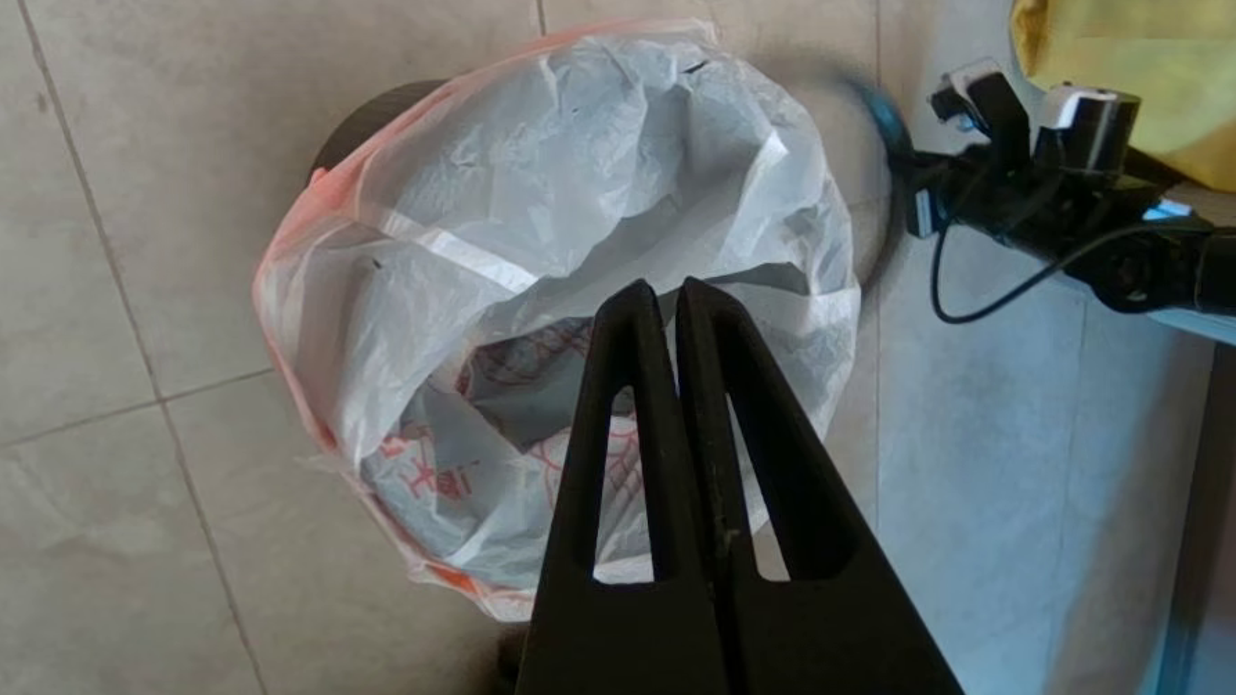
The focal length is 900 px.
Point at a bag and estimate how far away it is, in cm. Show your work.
Pixel: (602, 166)
Opposite edges: (327, 450), (818, 141)
Span in the image = sqrt((818 - 327)^2 + (450 - 141)^2) = 580 px
Physical span: about 24.5 cm
Distance from the camera = focal length * physical span / span in the image = 900 * 24.5 / 580 = 38.0 cm
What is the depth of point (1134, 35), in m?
0.73
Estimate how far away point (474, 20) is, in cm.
59.8
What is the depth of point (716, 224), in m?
0.42
